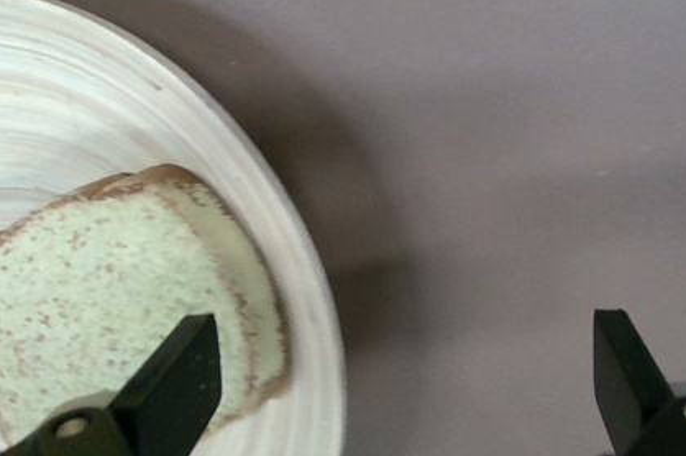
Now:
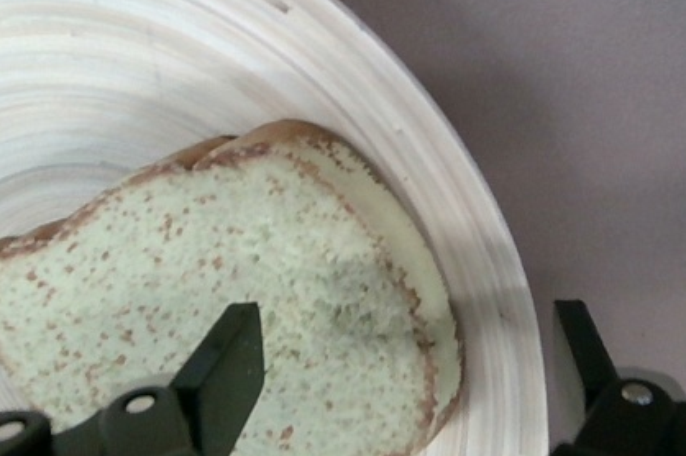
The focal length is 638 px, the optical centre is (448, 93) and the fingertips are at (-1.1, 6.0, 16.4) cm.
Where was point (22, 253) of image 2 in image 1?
out of view
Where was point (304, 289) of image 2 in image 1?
[168, 290]
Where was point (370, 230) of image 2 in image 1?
[211, 250]
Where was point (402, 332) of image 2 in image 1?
[233, 324]
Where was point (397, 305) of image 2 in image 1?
[230, 305]
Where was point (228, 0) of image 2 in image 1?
[122, 79]
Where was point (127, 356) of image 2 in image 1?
[44, 335]
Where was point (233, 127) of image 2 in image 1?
[131, 166]
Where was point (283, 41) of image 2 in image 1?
[160, 109]
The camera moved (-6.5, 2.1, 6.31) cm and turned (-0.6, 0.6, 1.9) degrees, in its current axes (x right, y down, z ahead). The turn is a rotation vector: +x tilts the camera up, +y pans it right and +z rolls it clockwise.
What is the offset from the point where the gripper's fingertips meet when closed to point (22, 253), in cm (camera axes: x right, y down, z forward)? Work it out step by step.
In image 1: out of view, so can't triangulate
Estimated depth ≈ 18.6 cm
Right of the camera ≈ -12.6 cm
Down from the camera ≈ 4.7 cm
From the fingertips = (right, down, depth) - fingertips = (-12.6, 4.7, 18.6) - (-1.1, 6.0, 16.4) = (-11.5, -1.3, 2.2) cm
Between the fingers? no
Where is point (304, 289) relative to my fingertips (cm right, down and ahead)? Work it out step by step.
In image 1: (168, 290)
Lens distortion: small
Without the rotation = (168, 290) rotated by (0.6, -0.6, -1.9) degrees = (168, 293)
Parallax in x = 168 - 304 = -136 px
Pixels from centre = 168 - 448 = -280 px
Depth = (focal length * move right - pixels from centre * move ahead) / parallax = (638 * (-6.5) - (-280) * 6.31) / (-136) = (-4147 - (-1766.8)) / (-136) = -2380.2 / (-136) = 17.5 cm
Right of the camera = (x - centre x) * depth / focal length = (304 - 448) * 17.5 / 638 = -3.9 cm
Down from the camera = (y - centre y) * depth / focal length = (289 - 93) * 17.5 / 638 = 5.4 cm
From the fingertips = (right, down, depth) - fingertips = (-3.9, 5.4, 17.5) - (-1.1, 6.0, 16.4) = (-2.8, -0.6, 1.1) cm
Between the fingers? maybe
